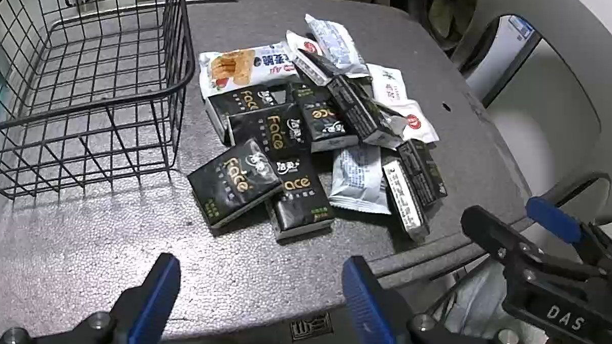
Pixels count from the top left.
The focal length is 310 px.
Operator: Let me know whether the black box at (241, 176) exceeds 10 centimeters in width. (Y/N)
Robot: N
Operator: What's the camera depth reading for the white packet at (357, 183) in cm?
Robot: 26.4 centimeters
Operator: Straight-line distance, the black box at (241, 176) to the white packet at (357, 183) in cm?
Robot: 10.2 centimeters
